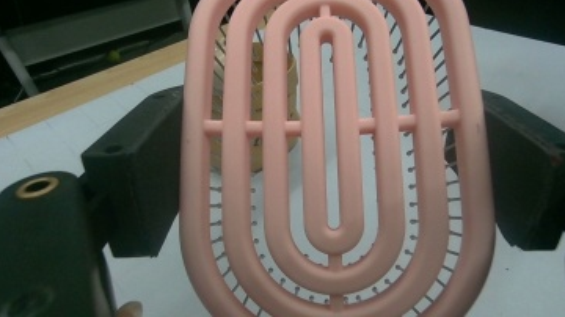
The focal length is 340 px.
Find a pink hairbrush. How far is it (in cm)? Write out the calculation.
Pixel: (344, 234)
Edge pixels: (184, 131), (485, 131)
Span in pixels = 485 - 184 = 301 px
Physical span: about 6.7 cm
Distance from the camera = focal length * physical span / span in pixels = 340 * 6.7 / 301 = 7.6 cm
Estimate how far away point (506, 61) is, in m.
0.414
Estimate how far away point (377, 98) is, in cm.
7.9
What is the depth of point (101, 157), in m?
0.061
